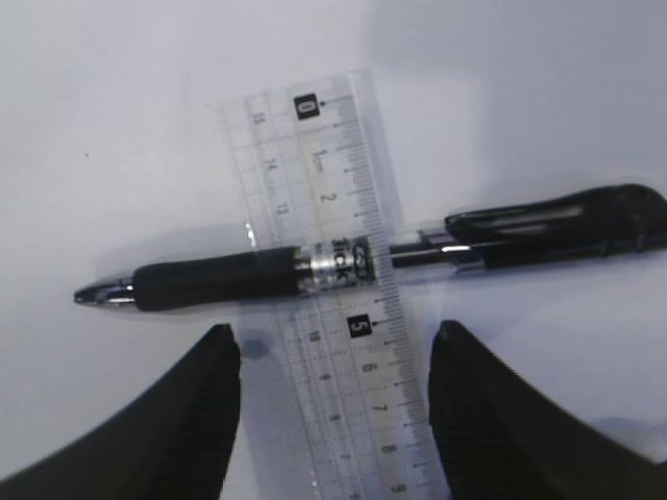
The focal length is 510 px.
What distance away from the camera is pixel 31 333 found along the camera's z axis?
131mm

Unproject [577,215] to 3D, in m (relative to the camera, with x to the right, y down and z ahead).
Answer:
(0.054, -0.003, 0.114)

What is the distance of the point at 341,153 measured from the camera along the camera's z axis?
0.113m

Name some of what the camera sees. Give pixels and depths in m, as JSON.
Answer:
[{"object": "black pen", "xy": [344, 261], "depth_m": 0.115}]

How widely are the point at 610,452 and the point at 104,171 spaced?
11.7 cm

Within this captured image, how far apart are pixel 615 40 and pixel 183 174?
0.343ft

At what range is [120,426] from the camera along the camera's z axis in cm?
7.7

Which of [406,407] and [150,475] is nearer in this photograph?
[150,475]

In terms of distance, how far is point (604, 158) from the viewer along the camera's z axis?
120 millimetres

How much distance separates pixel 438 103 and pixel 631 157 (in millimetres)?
46

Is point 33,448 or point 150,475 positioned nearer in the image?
point 150,475

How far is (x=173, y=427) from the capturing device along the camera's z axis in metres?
0.076

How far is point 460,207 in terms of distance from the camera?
0.122m

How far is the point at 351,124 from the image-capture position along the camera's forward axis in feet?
0.366

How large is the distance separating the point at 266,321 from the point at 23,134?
7.5 cm

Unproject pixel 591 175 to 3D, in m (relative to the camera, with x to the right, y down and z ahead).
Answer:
(0.060, -0.013, 0.120)

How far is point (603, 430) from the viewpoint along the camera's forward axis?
5.01 inches
